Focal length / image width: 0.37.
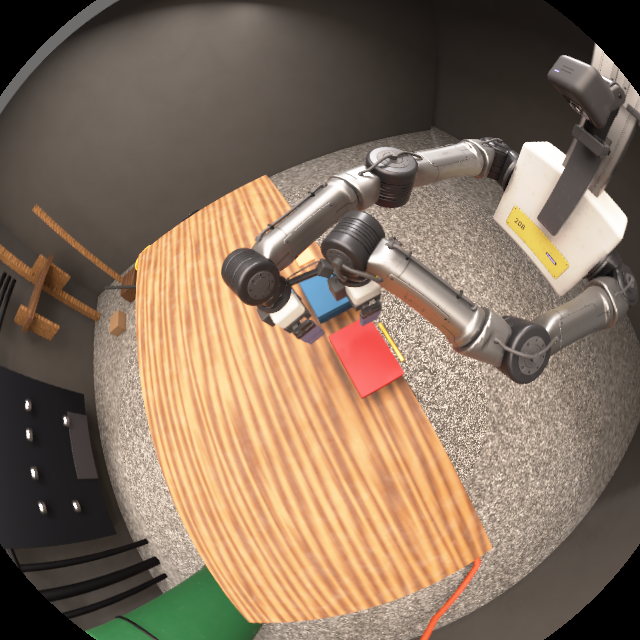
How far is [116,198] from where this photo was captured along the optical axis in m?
1.619

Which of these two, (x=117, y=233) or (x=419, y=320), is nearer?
(x=419, y=320)

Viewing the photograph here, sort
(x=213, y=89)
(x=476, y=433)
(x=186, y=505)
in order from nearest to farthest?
(x=186, y=505), (x=476, y=433), (x=213, y=89)

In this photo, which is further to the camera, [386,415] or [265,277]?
[386,415]

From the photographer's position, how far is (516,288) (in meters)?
1.428

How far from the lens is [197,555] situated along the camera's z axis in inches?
39.40

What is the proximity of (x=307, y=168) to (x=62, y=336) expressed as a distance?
354.1 cm

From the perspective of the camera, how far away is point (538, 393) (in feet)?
3.623

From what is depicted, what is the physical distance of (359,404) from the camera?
1.875 ft

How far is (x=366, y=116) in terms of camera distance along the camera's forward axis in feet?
7.040

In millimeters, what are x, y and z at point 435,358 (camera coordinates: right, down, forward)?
(740, 247, 1372)

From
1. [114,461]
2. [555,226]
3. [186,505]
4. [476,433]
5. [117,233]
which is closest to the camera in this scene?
[555,226]

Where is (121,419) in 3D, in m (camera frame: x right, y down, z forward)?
(-1.920, 0.962, 1.559)

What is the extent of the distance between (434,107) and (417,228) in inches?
108.99

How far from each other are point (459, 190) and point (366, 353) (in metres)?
2.402

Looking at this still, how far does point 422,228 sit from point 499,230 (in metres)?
0.829

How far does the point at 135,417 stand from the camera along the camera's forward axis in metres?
1.546

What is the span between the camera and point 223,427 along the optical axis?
0.601 metres

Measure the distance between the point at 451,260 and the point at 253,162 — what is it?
2.307 metres

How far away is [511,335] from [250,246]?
0.859m

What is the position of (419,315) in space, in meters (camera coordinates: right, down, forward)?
(0.675, -0.031, 1.501)

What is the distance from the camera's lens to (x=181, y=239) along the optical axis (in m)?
0.975

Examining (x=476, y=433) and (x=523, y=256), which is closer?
(x=476, y=433)
